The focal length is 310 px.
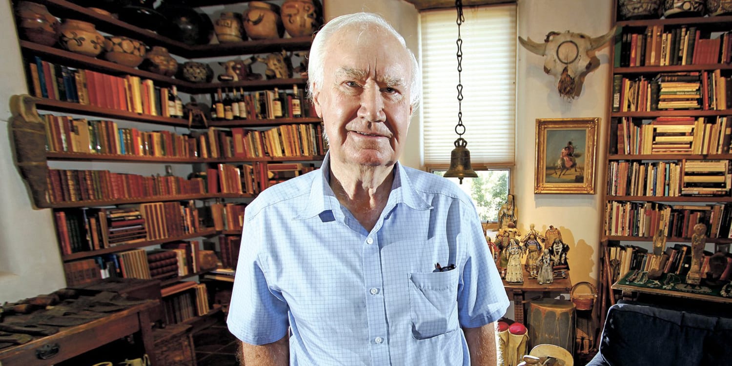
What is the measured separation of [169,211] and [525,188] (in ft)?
10.9

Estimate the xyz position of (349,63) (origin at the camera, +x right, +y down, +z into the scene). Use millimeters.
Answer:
(-39, -284, 733)

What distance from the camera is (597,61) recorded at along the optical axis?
8.37 feet

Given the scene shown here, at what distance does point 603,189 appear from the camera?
8.71ft

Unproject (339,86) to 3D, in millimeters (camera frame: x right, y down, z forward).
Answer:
(-64, -235, 750)

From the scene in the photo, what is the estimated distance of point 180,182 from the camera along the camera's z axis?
117 inches

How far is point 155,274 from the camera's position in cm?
274

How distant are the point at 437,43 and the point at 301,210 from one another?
2.84m

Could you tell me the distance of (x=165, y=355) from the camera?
2.12 metres

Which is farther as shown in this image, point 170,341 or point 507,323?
point 507,323

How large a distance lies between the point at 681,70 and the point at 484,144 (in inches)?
60.3

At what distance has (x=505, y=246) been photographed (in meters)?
2.54

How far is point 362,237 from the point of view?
2.68 feet

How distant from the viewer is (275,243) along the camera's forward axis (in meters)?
0.82

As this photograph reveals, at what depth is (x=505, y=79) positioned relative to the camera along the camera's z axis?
300cm

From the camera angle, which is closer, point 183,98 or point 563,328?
point 563,328

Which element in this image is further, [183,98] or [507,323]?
[183,98]

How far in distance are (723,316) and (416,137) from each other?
2423mm

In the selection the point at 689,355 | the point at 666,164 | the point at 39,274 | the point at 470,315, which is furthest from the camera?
the point at 666,164

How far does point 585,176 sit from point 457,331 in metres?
2.49

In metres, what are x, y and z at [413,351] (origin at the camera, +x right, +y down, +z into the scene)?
(0.12, 0.43, 0.79)

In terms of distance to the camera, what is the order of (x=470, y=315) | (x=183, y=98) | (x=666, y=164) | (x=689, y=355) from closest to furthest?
1. (x=470, y=315)
2. (x=689, y=355)
3. (x=666, y=164)
4. (x=183, y=98)

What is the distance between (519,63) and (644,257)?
1971 millimetres
